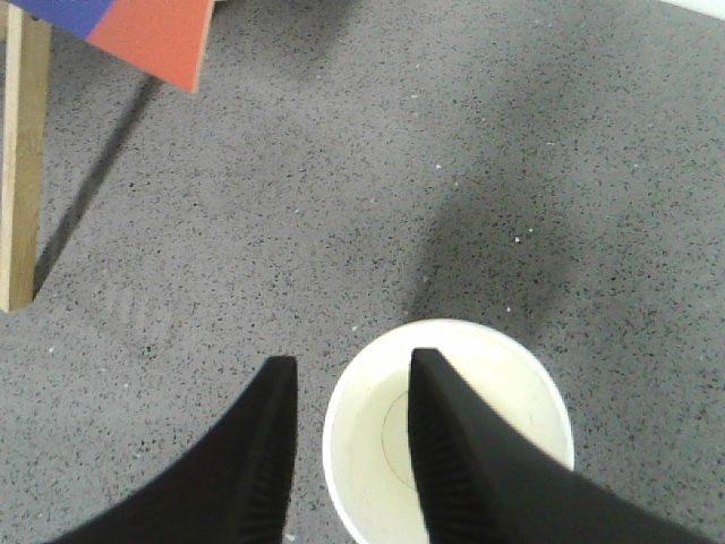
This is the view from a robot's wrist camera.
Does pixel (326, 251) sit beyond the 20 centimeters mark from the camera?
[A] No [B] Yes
[B] Yes

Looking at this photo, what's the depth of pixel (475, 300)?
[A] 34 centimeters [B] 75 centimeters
[A] 34 centimeters

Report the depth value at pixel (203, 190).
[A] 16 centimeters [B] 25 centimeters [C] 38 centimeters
[C] 38 centimeters

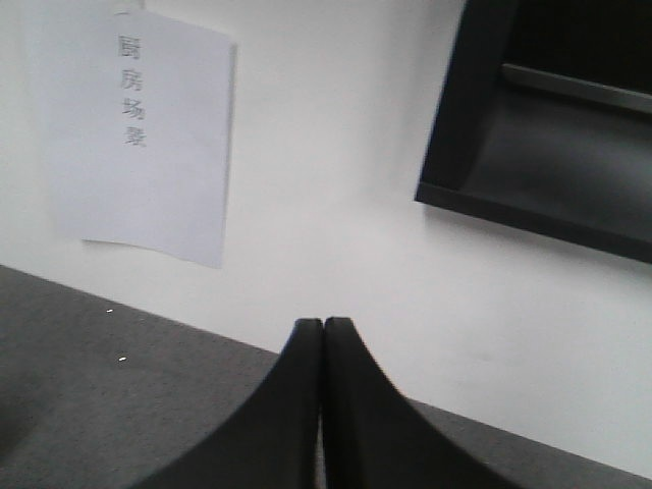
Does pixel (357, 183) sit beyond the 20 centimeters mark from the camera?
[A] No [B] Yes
[B] Yes

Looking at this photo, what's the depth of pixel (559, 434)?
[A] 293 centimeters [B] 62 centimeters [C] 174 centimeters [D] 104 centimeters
[B] 62 centimeters

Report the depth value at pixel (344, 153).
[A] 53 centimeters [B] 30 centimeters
[A] 53 centimeters

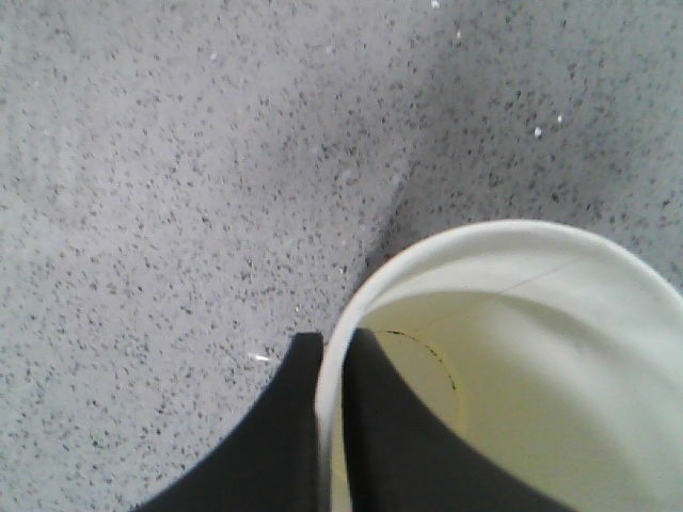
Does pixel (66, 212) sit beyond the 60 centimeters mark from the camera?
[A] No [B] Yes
[A] No

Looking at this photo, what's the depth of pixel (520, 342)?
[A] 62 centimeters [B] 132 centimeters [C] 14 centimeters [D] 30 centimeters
[C] 14 centimeters

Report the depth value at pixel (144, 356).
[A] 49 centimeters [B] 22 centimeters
[B] 22 centimeters

